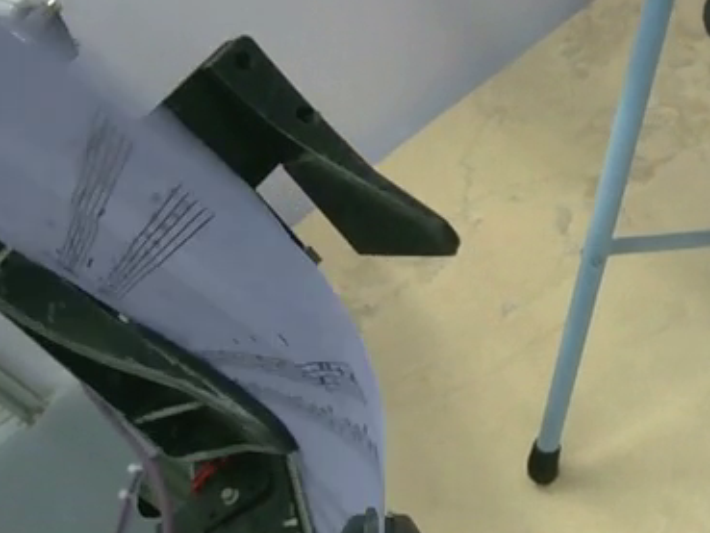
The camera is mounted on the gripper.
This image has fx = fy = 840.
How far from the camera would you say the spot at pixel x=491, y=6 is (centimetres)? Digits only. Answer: 91
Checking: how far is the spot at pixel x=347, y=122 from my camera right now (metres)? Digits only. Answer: 0.94
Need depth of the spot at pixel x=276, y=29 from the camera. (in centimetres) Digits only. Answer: 88
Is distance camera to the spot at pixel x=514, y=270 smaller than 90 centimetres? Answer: Yes
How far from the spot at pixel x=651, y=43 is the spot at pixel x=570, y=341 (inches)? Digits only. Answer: 7
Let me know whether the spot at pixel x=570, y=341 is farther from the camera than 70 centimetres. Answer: No
